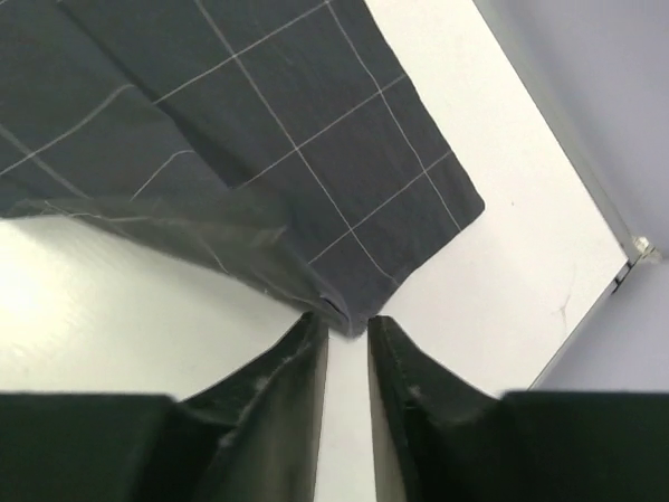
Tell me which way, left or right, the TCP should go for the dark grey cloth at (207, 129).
Left.

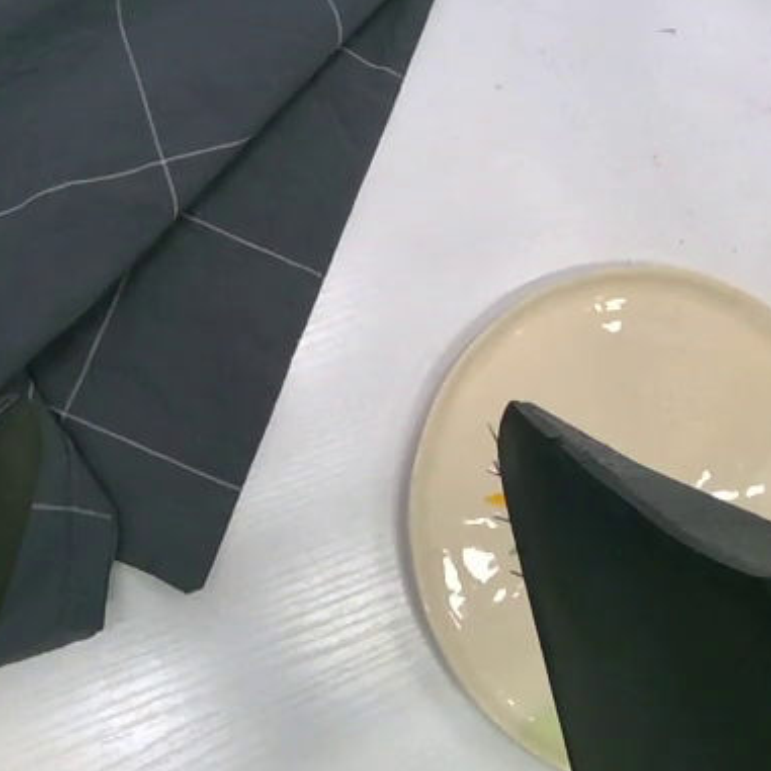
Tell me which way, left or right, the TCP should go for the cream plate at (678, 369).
Right.

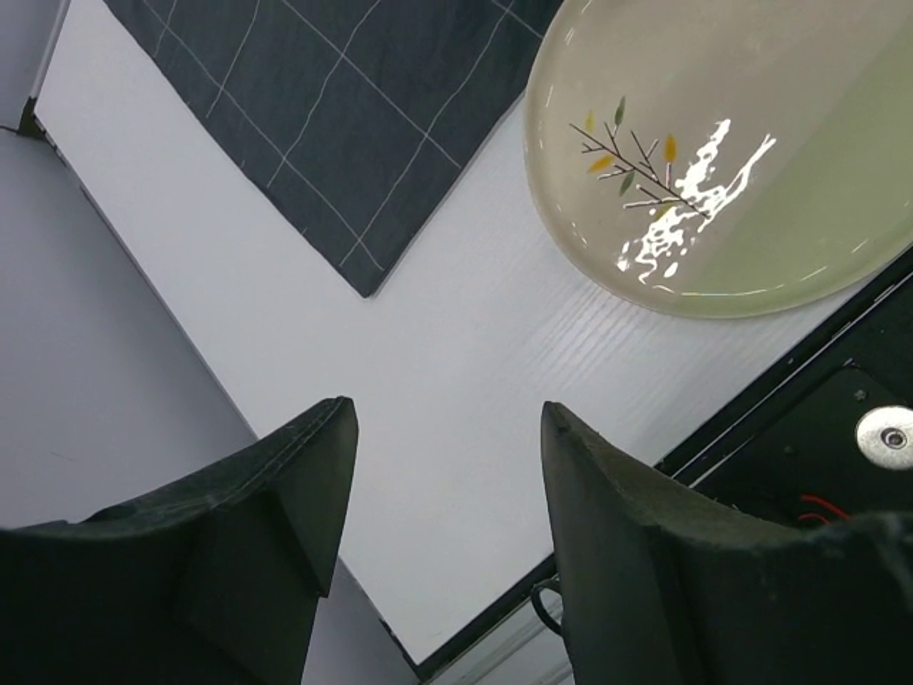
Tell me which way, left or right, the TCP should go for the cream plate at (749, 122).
Right.

